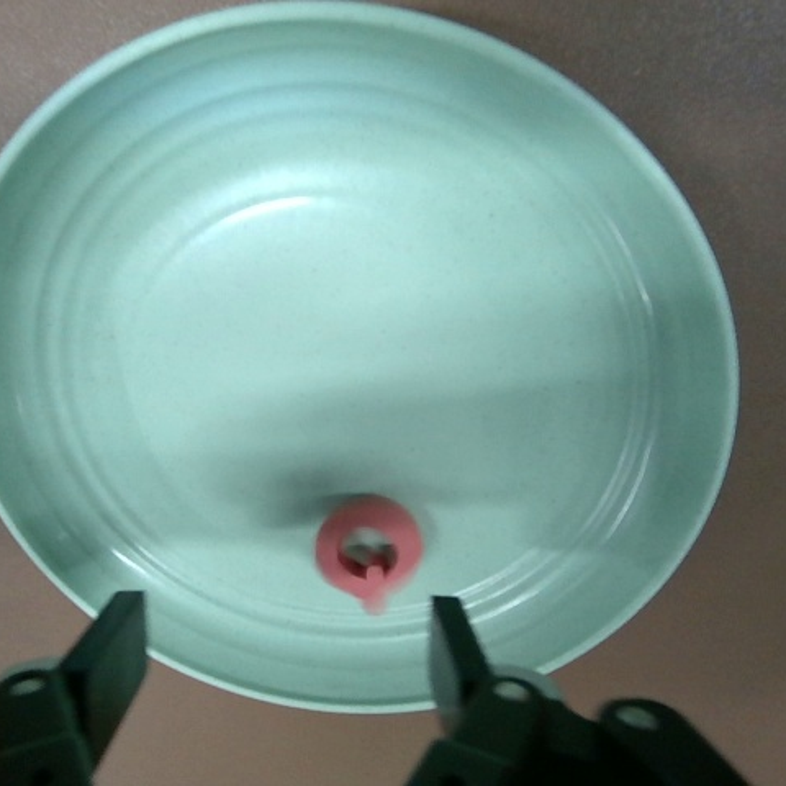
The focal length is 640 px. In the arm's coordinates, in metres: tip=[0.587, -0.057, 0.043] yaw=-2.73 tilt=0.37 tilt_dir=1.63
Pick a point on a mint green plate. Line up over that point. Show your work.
Mint green plate: pixel (94, 215)
Where the gripper would land: (311, 542)
Offset right in the picture ~ -0.052 m
Offset up in the picture ~ 0.101 m
Picture right, in the arm's axes = (cos(yaw), sin(yaw)) = (cos(-2.73), sin(-2.73)) = (-0.916, -0.400)
Picture up, in the arm's axes = (-sin(yaw), cos(yaw)) = (0.400, -0.916)
Move = offset right * picture right + offset up * picture up = -0.052 * (-0.916, -0.400) + 0.101 * (0.400, -0.916) = (0.088, -0.072) m
Goal = tip + move = (0.587, -0.057) + (0.088, -0.072) = (0.675, -0.129) m
Distance to move = sqrt(0.088**2 + (-0.072)**2) = 0.114 m
Already lined up (within 0.02 m)? 0.114 >= 0.02, so no
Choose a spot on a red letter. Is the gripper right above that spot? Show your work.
Red letter: pixel (369, 551)
Where the gripper would land: (311, 542)
Offset right in the picture ~ 0.018 m
Offset up in the picture ~ -0.003 m
Picture right, in the arm's axes = (cos(yaw), sin(yaw)) = (cos(-2.73), sin(-2.73)) = (-0.916, -0.400)
Picture up, in the arm's axes = (-sin(yaw), cos(yaw)) = (0.400, -0.916)
Move = offset right * picture right + offset up * picture up = 0.018 * (-0.916, -0.400) + (-0.003) * (0.400, -0.916) = (-0.018, -0.004) m
Goal = tip + move = (0.587, -0.057) + (-0.018, -0.004) = (0.569, -0.061) m
Distance to move = sqrt((-0.018)**2 + (-0.004)**2) = 0.018 m
Lined up (within 0.02 m)? 0.018 < 0.02, so yes
